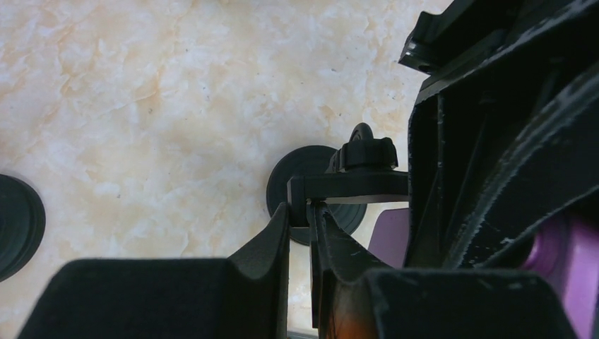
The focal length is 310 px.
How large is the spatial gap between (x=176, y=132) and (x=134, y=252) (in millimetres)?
135

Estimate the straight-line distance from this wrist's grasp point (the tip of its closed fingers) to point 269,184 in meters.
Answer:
0.191

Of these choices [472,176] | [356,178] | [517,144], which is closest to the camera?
[517,144]

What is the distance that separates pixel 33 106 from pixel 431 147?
16.48 inches

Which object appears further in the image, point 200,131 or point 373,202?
point 200,131

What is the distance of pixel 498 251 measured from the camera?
0.074m

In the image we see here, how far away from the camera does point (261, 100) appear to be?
1.195 ft

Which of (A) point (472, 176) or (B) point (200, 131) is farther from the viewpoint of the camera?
(B) point (200, 131)

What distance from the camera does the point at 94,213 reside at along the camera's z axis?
12.51 inches

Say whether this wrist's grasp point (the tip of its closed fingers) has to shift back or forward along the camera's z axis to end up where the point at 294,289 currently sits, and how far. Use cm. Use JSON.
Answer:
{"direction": "forward", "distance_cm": 17.2}

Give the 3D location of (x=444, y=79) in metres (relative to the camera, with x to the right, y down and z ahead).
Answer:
(0.043, -0.028, 0.093)

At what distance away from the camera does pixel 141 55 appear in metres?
0.362

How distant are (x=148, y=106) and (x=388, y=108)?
11.23 inches

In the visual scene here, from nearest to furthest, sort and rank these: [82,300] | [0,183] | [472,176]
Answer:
1. [82,300]
2. [472,176]
3. [0,183]

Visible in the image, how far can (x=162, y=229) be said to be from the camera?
12.65 inches

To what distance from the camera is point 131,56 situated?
36.1 centimetres

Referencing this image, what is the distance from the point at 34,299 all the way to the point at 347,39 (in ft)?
1.461

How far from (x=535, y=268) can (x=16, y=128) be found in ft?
1.487

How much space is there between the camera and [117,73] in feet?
1.162

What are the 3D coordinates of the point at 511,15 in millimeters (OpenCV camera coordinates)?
(55, -41, 81)

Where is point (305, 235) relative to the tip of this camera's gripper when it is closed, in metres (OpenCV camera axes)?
(0.001, 0.052, 0.180)

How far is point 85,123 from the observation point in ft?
1.108

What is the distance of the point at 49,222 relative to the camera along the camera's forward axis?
31.2 cm

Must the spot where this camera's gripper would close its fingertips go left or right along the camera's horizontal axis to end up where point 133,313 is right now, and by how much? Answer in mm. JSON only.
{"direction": "left", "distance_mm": 17}

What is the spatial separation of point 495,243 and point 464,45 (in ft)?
0.203

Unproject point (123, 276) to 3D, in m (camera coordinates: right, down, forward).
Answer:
(-0.019, 0.011, 0.032)

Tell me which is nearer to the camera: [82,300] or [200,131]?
[82,300]
